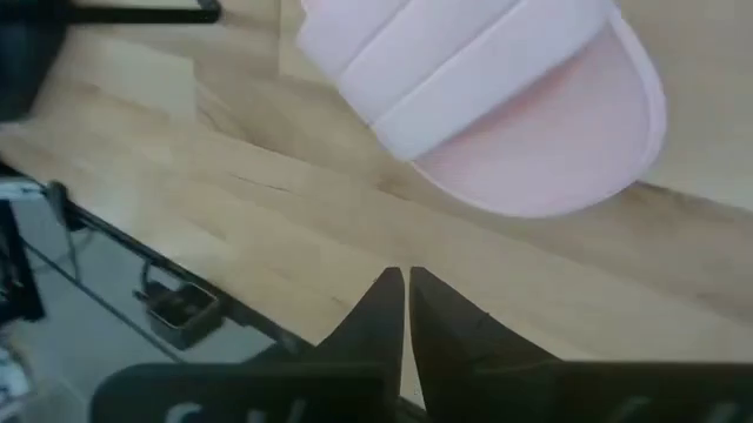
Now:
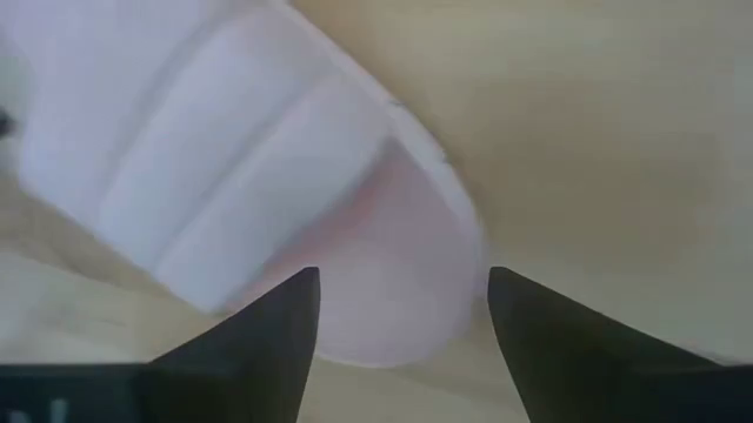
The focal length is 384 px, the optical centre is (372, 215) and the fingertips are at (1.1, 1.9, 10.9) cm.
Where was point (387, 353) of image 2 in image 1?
[526, 204]
